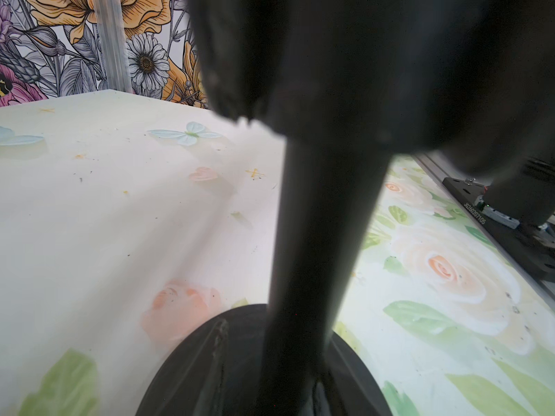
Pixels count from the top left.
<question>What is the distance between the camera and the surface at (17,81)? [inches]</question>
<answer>About 15.8 in</answer>
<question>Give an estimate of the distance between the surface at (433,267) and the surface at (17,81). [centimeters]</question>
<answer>About 69.3 cm</answer>
